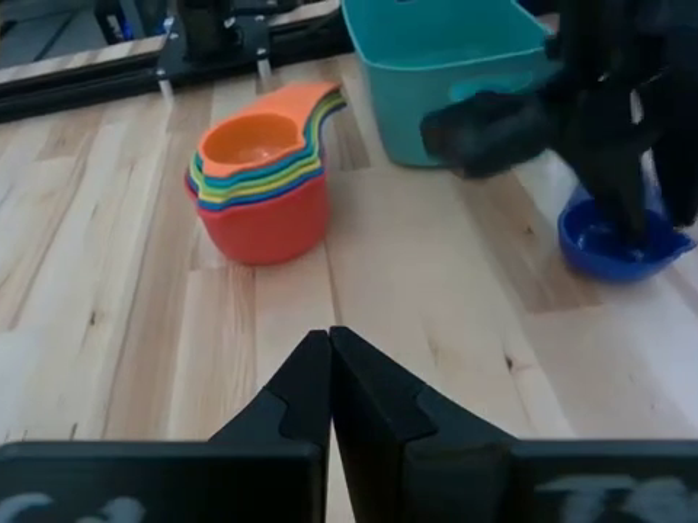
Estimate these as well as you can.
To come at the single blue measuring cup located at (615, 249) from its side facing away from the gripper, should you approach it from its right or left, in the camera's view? right
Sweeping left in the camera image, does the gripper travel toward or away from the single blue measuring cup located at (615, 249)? away from
